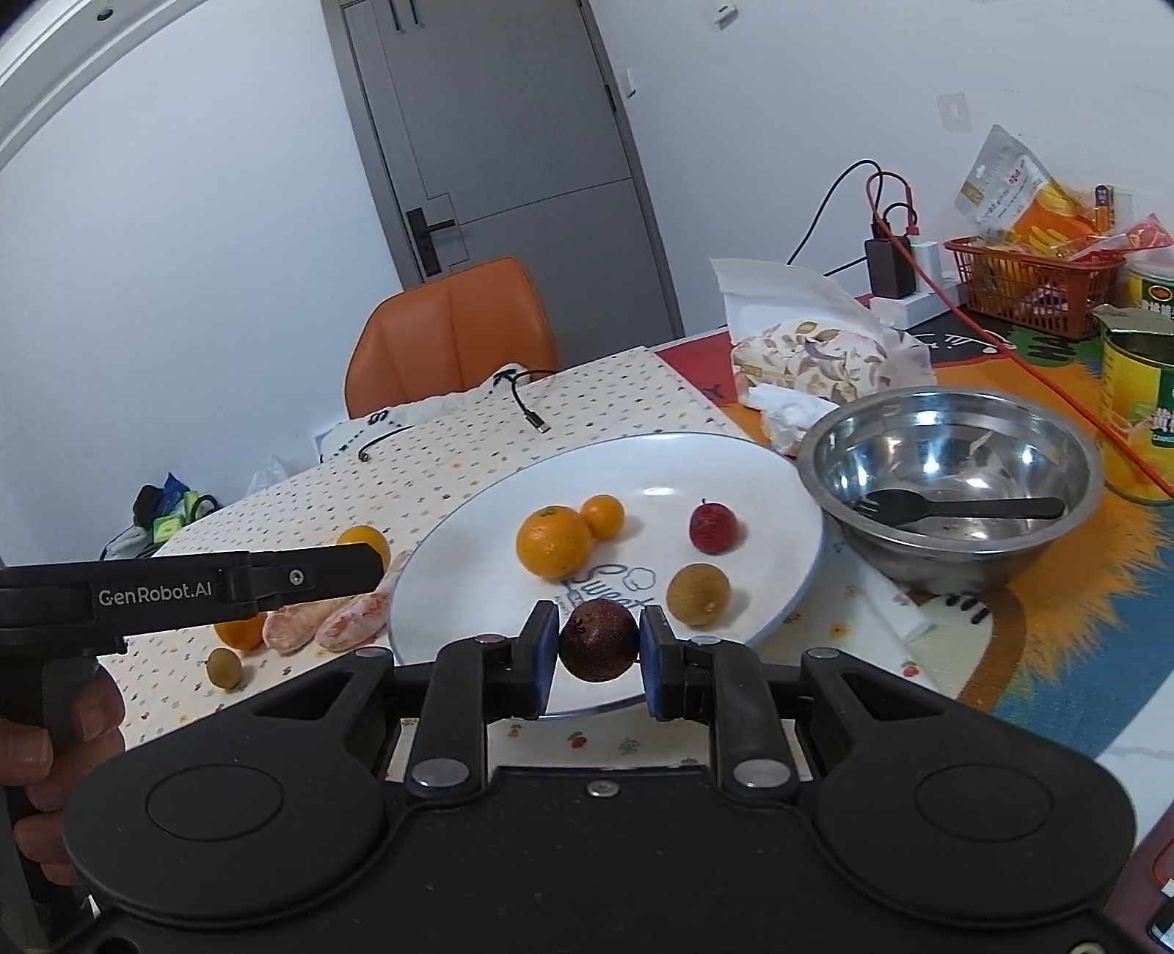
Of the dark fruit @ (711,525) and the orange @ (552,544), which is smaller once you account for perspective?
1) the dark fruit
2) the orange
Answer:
1
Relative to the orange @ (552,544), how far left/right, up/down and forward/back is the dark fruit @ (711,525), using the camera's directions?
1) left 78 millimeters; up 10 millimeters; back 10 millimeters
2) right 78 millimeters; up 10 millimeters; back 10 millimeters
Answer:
2
